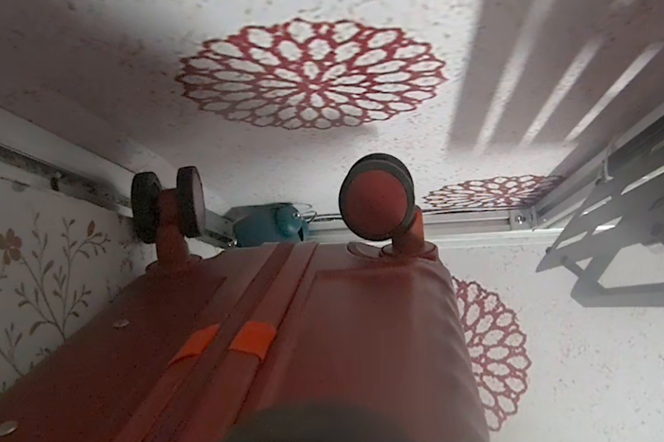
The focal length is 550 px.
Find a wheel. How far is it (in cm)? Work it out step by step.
Pixel: (144, 184)
Endpoints: (142, 240), (147, 172)
Apparent size = sqrt((147 - 142)**2 + (240 - 172)**2) = 68 px
True size ~ 4.8 cm
Distance = focal length * true size / apparent size = 550 * 4.8 / 68 = 38.8 cm
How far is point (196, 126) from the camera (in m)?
0.39
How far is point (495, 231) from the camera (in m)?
0.73
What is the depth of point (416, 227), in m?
0.40
